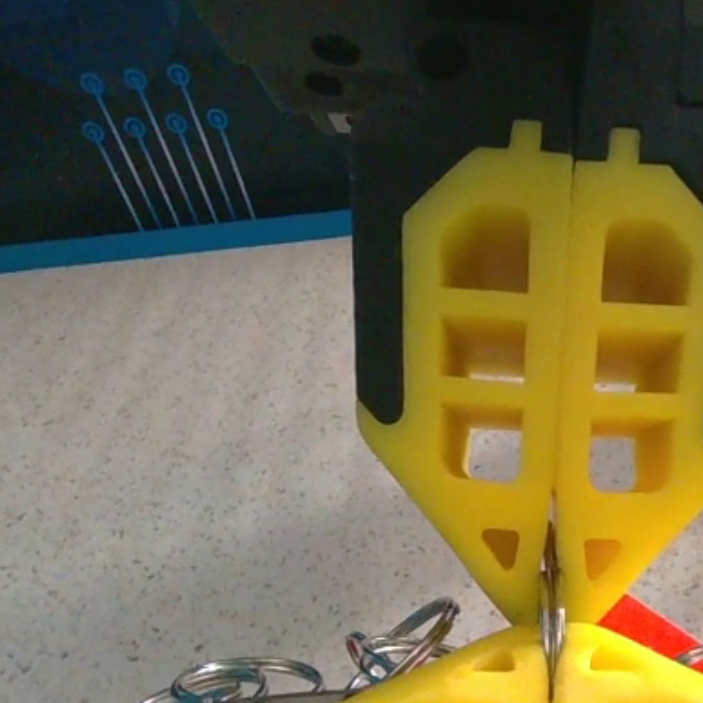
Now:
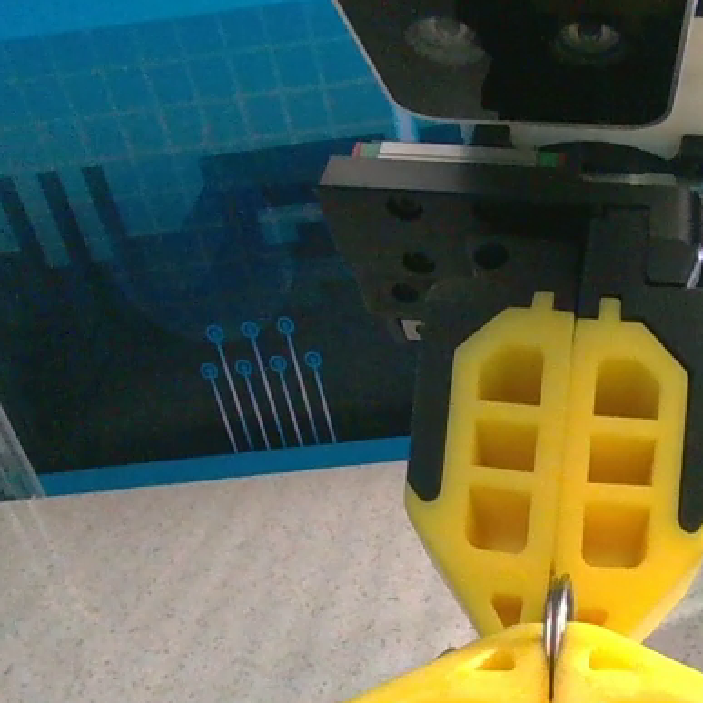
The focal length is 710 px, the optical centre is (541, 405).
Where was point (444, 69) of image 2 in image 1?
moved
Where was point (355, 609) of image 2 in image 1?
[290, 396]
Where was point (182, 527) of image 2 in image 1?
[89, 313]
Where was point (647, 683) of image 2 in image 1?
on the gripper
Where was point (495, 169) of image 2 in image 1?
moved
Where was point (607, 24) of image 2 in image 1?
moved
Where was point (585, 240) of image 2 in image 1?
moved
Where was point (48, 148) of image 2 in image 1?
out of view
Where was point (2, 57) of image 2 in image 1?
out of view
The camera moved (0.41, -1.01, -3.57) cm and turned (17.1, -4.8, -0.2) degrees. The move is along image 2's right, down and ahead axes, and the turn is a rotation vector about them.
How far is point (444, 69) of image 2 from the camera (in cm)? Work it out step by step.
In image 1: it moved, so can't triangulate
Depth by eye: about 9.8 cm
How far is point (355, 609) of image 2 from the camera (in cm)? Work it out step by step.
In image 1: (290, 396)
Lens distortion: small
Corrected for the turn = (290, 396) rotated by (-17.1, 4.8, 0.2) degrees = (346, 610)
Shift in x = 346 - 355 = -9 px, too small to triangulate
Depth by eye: about 50.3 cm
